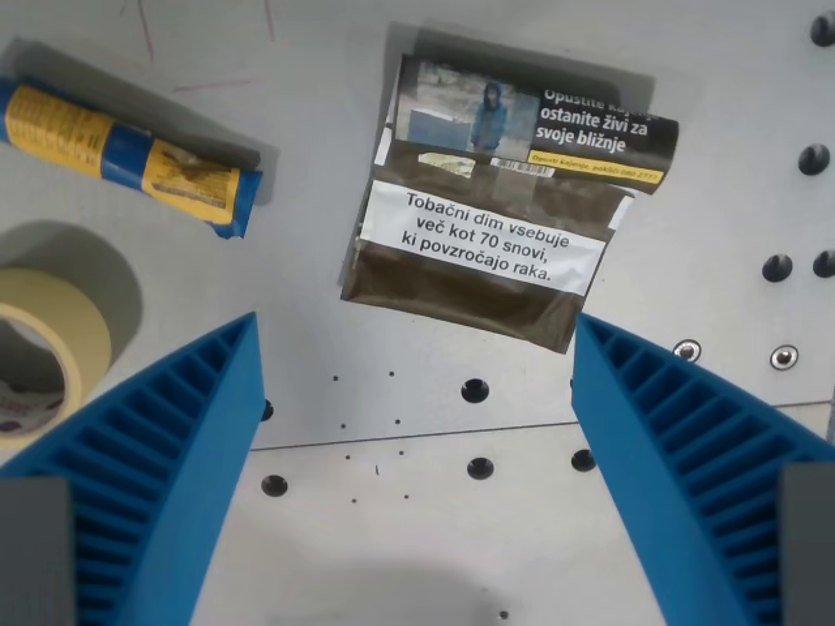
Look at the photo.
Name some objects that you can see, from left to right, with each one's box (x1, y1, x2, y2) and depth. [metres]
masking tape roll: [0, 269, 111, 449], 0.442 m
blue and yellow tube: [0, 78, 262, 239], 0.399 m
brown tobacco pouch: [342, 141, 633, 353], 0.451 m

